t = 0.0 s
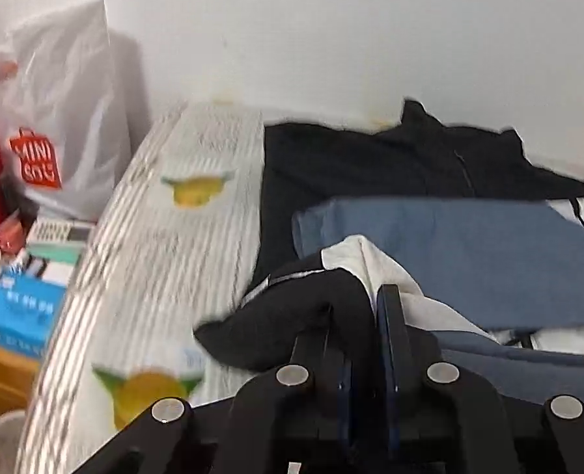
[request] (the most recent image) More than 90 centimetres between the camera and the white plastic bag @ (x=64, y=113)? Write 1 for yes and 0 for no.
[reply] 0
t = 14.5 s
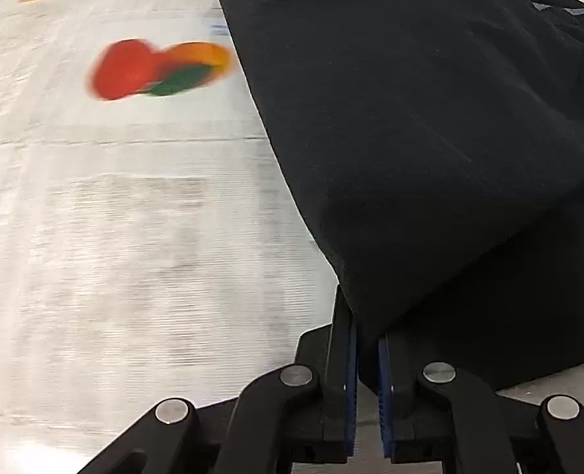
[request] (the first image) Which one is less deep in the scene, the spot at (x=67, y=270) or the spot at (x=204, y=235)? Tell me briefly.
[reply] the spot at (x=204, y=235)
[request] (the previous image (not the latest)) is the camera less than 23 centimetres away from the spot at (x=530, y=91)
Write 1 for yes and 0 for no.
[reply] 0
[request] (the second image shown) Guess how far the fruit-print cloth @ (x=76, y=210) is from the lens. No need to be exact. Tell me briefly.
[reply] Somewhere near 14 centimetres.
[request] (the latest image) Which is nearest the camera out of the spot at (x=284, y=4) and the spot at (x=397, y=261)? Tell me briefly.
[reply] Closer: the spot at (x=397, y=261)
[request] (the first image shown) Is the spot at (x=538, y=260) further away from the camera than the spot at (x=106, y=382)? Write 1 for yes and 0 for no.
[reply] 1
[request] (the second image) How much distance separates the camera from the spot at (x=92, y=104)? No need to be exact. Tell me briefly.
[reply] Estimated at 17 centimetres.
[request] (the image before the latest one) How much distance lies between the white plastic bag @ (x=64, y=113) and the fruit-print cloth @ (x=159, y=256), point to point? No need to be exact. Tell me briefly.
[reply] Around 28 centimetres.
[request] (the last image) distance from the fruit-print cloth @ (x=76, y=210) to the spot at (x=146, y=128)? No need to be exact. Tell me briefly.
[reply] My estimate is 5 centimetres.
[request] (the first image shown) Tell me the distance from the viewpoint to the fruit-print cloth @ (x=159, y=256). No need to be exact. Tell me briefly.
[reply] Somewhere near 35 centimetres.
